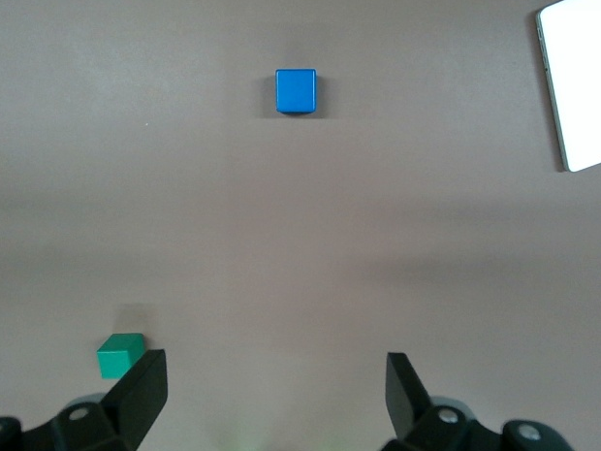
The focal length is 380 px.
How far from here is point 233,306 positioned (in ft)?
1.941

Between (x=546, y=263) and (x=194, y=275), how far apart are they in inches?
21.31

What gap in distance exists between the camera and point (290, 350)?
61.1 centimetres

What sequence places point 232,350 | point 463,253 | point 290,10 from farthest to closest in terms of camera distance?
point 232,350, point 463,253, point 290,10

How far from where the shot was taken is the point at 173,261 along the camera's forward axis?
57.2 cm

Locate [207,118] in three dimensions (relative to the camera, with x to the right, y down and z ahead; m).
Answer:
(-0.127, -0.147, 0.516)

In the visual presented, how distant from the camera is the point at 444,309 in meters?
0.589

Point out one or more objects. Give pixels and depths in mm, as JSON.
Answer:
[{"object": "blue cube", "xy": [296, 91], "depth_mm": 459}]

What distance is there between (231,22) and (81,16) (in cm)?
19.3

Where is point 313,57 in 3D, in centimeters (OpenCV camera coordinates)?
(1.7, -22.2, 49.5)

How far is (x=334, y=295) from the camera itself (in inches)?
22.99

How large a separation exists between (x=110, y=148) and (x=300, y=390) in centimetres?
48.1

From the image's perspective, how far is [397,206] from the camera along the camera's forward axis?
546 mm

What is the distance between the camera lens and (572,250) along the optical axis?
22.11 inches

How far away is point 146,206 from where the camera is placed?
550 mm

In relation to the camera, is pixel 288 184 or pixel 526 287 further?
pixel 526 287

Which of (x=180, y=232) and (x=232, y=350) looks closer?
(x=180, y=232)

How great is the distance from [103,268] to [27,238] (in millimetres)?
118
